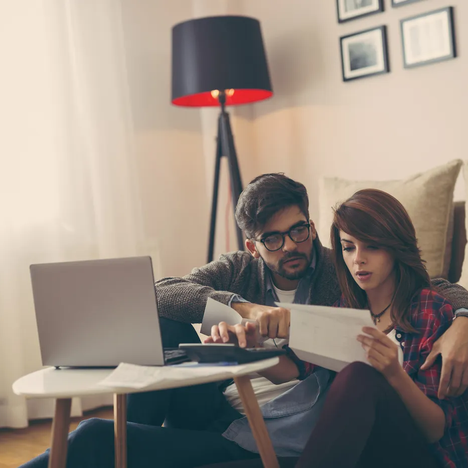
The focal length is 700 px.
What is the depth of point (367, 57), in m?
2.846
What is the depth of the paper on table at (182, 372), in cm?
114.6
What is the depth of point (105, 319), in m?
1.286
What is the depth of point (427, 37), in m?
2.637
